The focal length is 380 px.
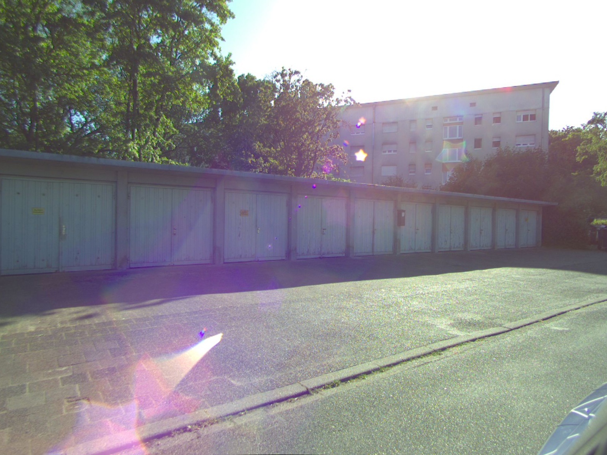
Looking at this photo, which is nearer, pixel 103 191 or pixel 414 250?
pixel 103 191

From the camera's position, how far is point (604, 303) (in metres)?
7.74

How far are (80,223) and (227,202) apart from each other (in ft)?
13.7

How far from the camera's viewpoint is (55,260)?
29.6 ft

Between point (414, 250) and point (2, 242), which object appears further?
point (414, 250)

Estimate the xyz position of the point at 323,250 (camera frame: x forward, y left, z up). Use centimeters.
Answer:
(1427, -72, -84)

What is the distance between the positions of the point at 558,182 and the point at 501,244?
682cm

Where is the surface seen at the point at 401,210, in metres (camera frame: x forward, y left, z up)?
(16.49, -4.20, 0.70)

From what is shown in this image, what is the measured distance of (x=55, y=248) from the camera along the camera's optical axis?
9.01m

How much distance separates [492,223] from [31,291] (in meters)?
21.7

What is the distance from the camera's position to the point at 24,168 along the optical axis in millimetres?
8463

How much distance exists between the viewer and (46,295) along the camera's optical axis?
6.39m

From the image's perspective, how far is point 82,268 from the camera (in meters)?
9.35

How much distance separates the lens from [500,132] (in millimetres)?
43936

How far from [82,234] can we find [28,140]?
31.1ft

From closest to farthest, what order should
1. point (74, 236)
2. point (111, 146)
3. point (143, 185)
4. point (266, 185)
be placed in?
point (74, 236), point (143, 185), point (266, 185), point (111, 146)

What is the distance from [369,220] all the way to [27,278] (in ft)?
38.7

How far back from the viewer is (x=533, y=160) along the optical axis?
27.5 metres

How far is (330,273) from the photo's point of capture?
10.6 meters

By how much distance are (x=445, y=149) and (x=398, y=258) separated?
124 feet

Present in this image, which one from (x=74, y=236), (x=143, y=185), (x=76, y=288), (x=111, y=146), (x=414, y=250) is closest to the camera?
(x=76, y=288)

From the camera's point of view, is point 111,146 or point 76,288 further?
point 111,146

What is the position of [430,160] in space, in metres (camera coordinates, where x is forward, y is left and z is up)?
(46.62, -15.31, 7.82)
